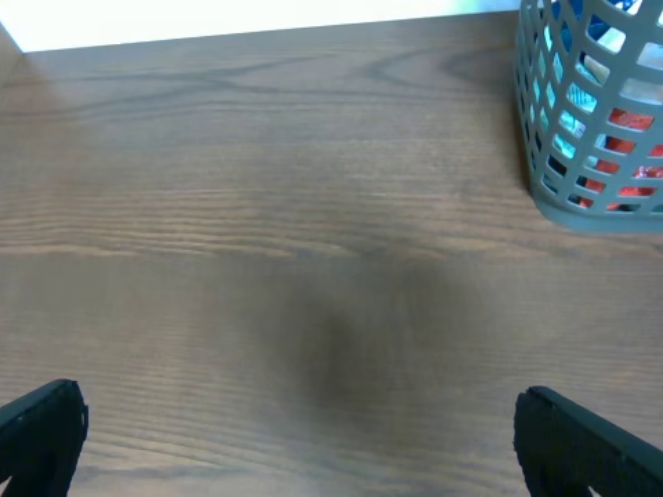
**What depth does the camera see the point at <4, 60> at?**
24.2 inches

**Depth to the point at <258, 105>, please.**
20.8 inches

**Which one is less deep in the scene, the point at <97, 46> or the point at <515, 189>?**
The point at <515, 189>

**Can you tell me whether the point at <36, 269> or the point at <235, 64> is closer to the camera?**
The point at <36, 269>

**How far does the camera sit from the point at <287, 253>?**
16.5 inches

